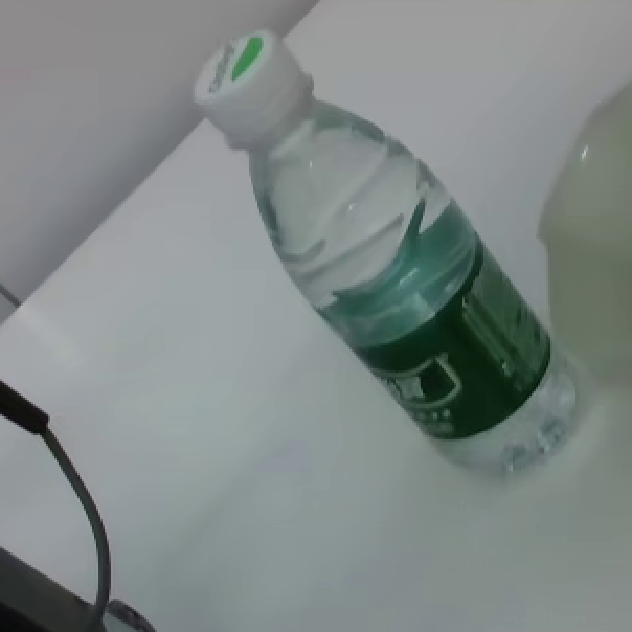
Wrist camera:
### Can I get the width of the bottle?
About 56mm across.

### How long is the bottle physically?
I'd guess 177mm.

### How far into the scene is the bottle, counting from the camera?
Estimated at 395mm.

